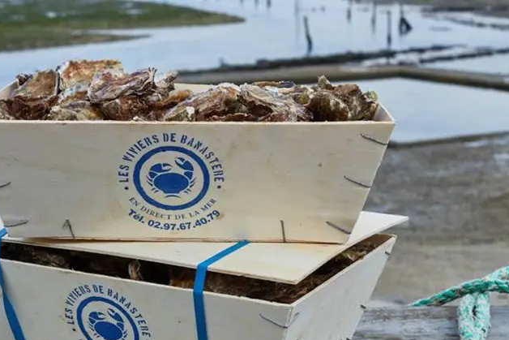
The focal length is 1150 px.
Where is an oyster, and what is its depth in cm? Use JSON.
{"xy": [208, 104], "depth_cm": 94.5}
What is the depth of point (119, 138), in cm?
91.7
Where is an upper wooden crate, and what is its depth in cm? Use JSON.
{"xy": [178, 176], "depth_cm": 93.2}
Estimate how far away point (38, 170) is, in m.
0.94
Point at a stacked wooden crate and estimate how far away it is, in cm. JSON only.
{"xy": [174, 247], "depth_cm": 94.7}
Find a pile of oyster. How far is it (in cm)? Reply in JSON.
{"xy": [167, 98], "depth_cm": 98.0}
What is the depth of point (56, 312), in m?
0.99
